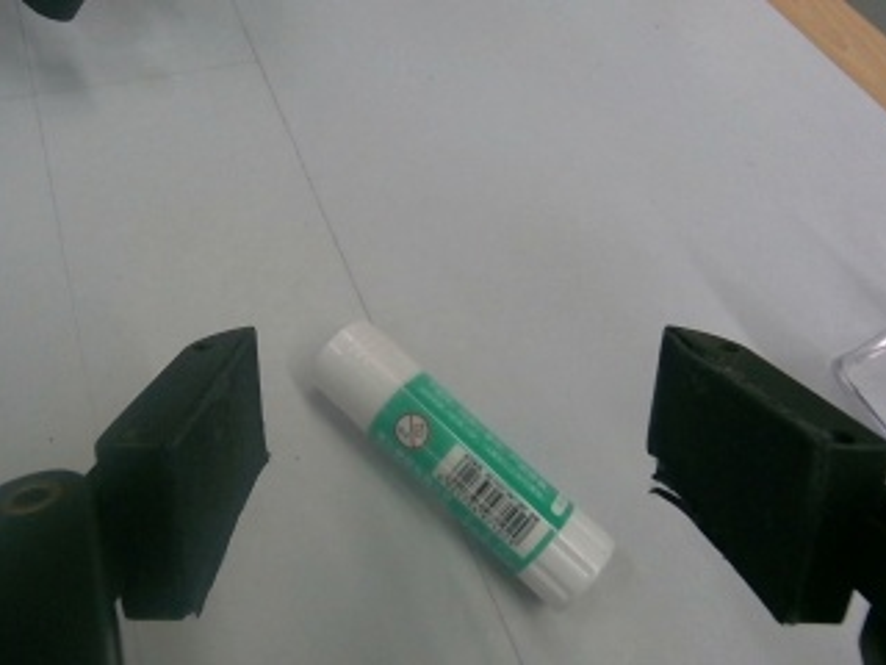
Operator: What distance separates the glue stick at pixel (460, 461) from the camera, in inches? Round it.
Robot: 6
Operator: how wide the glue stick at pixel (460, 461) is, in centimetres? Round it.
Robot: 2
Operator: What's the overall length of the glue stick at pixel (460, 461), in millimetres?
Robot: 95
